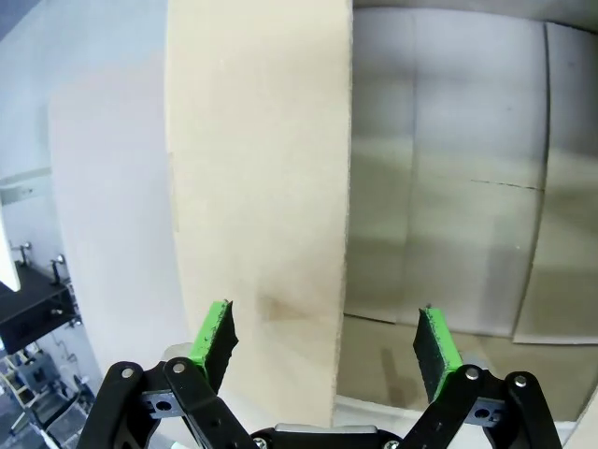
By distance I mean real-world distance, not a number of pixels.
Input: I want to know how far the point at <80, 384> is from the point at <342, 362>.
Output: About 3.378 m
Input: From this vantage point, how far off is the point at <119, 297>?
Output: About 0.417 m
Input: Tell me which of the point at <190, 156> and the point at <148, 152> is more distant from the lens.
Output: The point at <148, 152>
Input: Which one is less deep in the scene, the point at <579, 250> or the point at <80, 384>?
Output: The point at <579, 250>
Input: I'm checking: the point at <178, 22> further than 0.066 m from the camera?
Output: Yes
